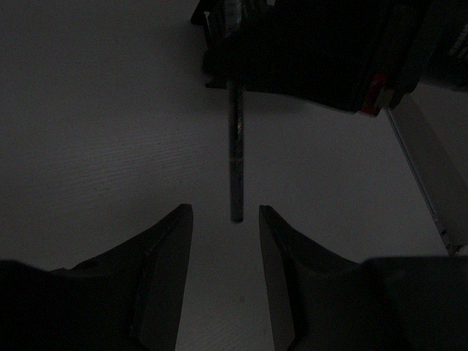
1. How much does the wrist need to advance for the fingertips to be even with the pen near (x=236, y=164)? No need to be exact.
roughly 0.04 meters
